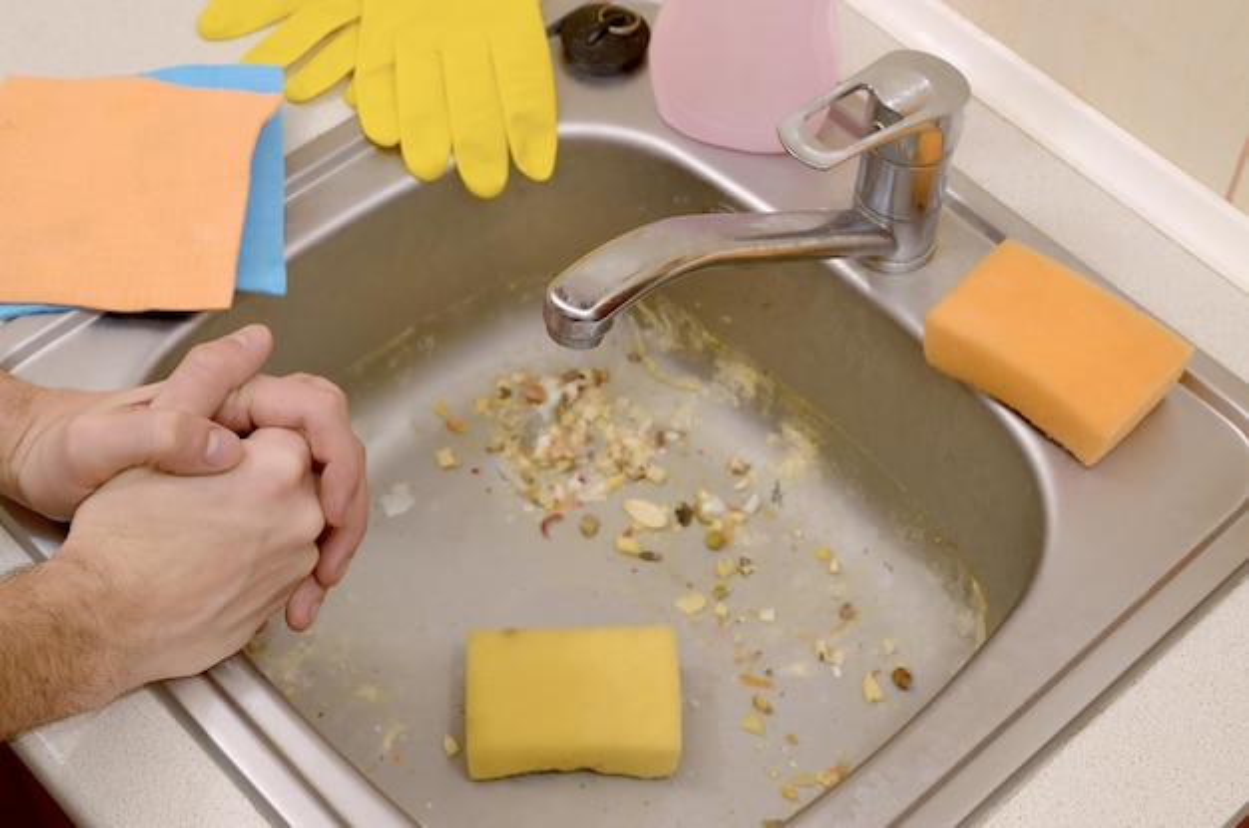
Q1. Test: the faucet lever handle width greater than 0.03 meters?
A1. yes

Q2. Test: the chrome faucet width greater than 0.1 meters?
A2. no

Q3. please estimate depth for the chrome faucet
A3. 0.996 meters

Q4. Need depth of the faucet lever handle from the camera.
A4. 0.948 meters

